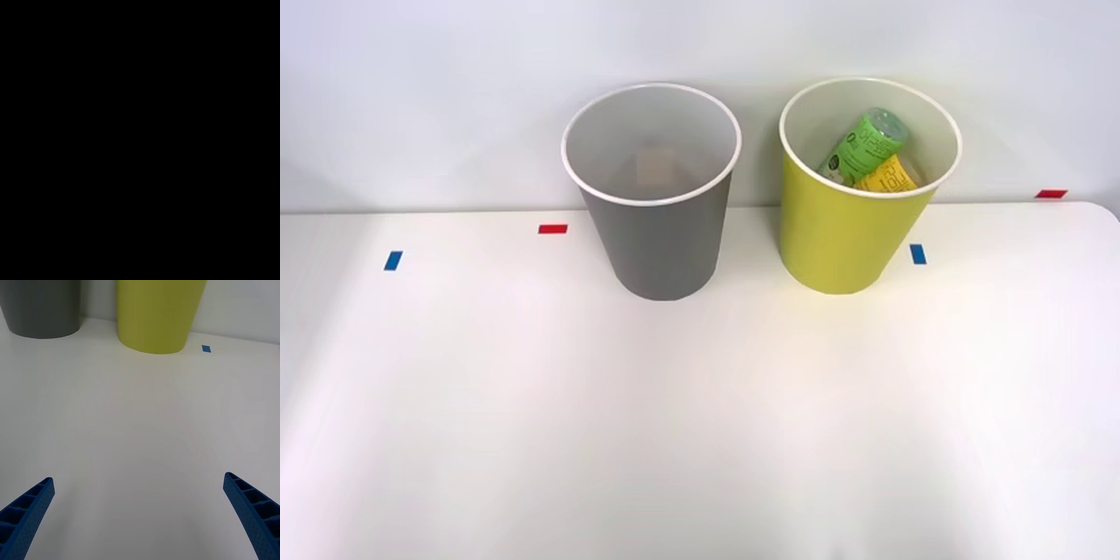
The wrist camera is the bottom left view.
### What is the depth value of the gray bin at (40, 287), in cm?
~40.9 centimetres.

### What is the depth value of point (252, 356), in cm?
~52.7 centimetres.

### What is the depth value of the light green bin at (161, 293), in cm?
~38.9 centimetres.

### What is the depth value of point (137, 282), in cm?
~38.7 centimetres.

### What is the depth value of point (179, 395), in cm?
~36.7 centimetres.

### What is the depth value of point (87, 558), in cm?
~18.1 centimetres.

